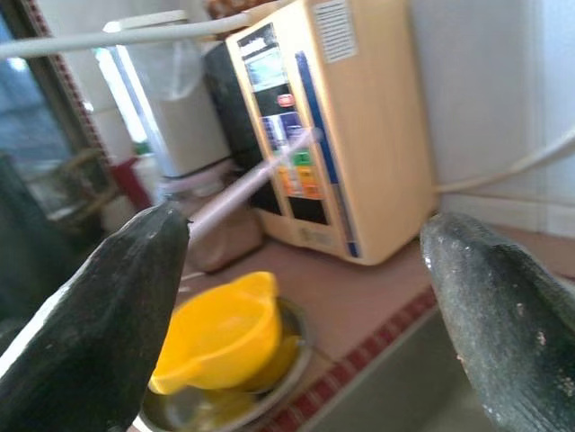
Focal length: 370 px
(1) Can you tell how far the point at (507, 25) is from the camera? Measure in centimeters.
Solution: 33.6 centimetres
(2) Tell me how far into the scene the point at (342, 328) sits, measured from the camera. Measure in centimeters.
Solution: 34.7 centimetres
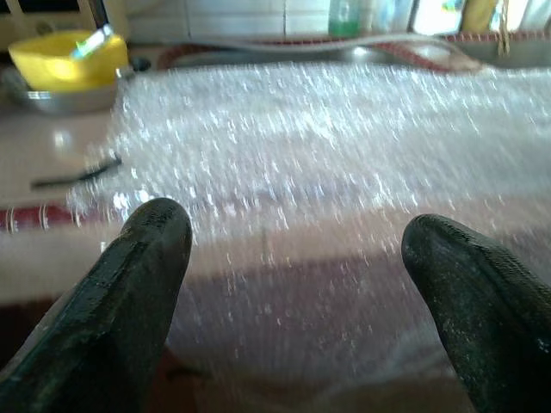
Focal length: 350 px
(3) Can you tell how far the point at (359, 375) is from the camera? Measure in centimeters.
Solution: 47.7 centimetres
(4) Tell me how far into the scene the point at (186, 182) sits, measured from the camera. Measure in centimeters.
Solution: 23.7 centimetres
